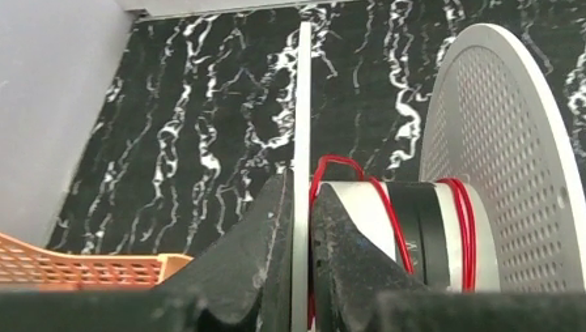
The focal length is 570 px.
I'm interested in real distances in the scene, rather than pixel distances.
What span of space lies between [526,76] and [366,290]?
100 millimetres

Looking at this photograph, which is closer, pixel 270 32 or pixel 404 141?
pixel 404 141

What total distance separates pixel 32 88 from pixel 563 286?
0.662m

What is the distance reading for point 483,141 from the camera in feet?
0.609

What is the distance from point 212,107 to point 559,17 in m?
0.402

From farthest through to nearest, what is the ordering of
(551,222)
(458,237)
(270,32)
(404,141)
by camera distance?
(270,32) > (404,141) > (458,237) > (551,222)

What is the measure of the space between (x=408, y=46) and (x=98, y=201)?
393 millimetres

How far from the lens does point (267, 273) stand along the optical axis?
3.41 inches

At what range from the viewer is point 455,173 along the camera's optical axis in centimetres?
21.5

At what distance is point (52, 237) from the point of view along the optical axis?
645mm

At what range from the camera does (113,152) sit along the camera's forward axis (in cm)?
68.3

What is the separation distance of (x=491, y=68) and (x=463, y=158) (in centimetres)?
4.0

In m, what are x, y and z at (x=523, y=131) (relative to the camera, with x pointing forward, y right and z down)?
(0.154, 0.064, -0.010)

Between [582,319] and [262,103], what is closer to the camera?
[582,319]

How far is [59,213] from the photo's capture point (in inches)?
25.98

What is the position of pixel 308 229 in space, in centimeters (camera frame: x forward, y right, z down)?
(12.0, 0.3, 1.3)

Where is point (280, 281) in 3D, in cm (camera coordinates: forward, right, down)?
(8.7, -0.2, 1.7)

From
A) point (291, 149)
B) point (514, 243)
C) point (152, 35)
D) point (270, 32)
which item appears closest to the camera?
point (514, 243)

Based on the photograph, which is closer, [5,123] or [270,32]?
[5,123]

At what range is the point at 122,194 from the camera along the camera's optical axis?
0.647 metres

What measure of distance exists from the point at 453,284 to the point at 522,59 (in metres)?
0.073

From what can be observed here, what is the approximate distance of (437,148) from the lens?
239mm

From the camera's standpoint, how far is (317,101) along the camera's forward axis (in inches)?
24.81
